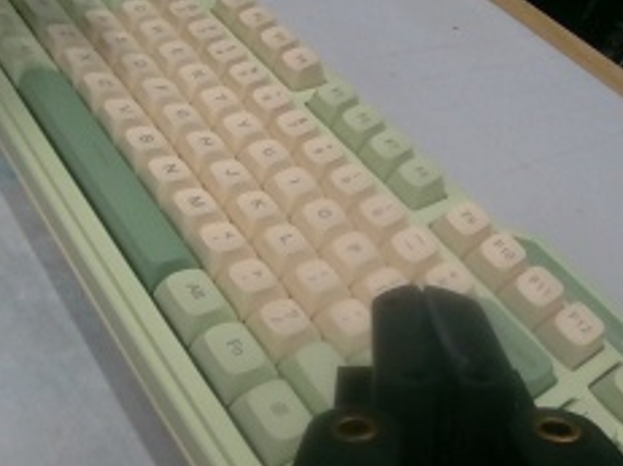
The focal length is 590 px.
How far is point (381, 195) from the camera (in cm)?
21.9
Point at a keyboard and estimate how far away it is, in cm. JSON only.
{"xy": [246, 206], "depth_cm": 20.5}
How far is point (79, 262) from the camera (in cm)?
19.2
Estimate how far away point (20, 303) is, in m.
0.192
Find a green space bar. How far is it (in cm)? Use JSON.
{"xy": [146, 238], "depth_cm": 18.6}
